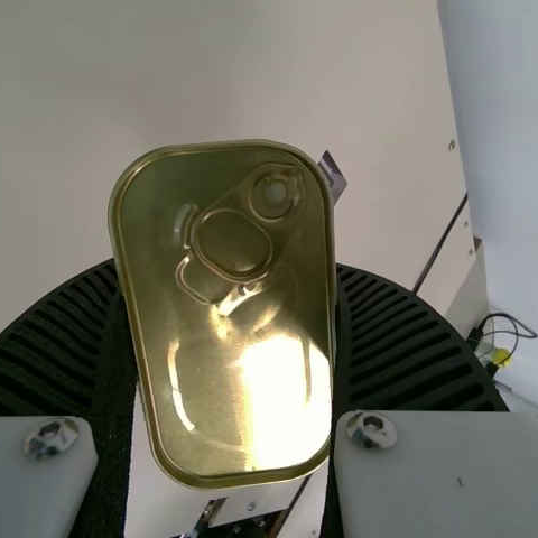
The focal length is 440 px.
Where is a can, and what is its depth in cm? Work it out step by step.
Pixel: (222, 226)
Edges: (214, 144), (244, 484)
Apparent size = √((244 - 214)² + (484 - 144)²) = 341 px
Real size ≈ 9.1 cm
Distance = focal length × real size / apparent size = 440 × 9.1 / 341 = 11.7 cm
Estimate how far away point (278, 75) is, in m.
0.312
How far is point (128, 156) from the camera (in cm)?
24.8
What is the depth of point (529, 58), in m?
0.499
